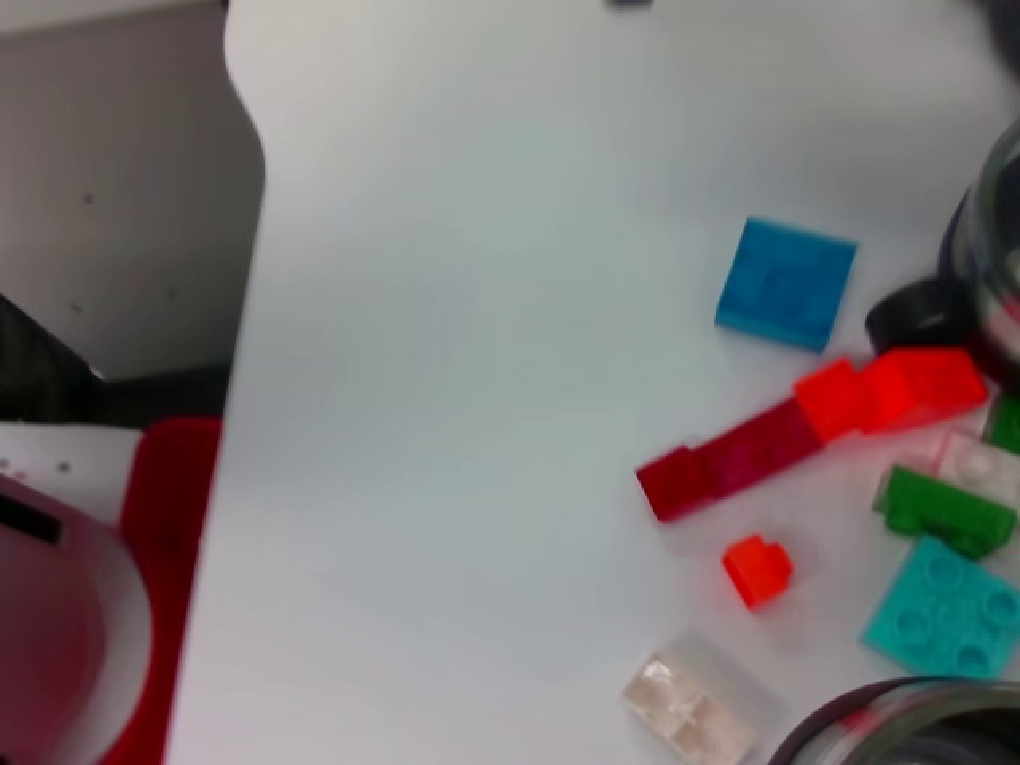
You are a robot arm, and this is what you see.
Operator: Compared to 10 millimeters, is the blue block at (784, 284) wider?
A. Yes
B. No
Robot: A
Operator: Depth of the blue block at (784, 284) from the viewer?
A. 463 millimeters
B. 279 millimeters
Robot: B
